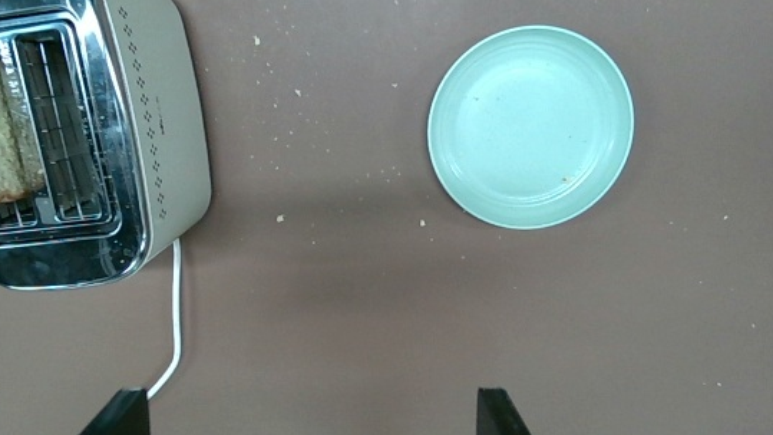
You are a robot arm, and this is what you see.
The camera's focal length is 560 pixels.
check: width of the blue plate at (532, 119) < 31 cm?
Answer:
Yep.
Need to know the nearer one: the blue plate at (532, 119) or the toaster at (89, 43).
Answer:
The toaster is the nearer one.
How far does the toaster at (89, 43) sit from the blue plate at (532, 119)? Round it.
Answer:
About 0.40 m apart.
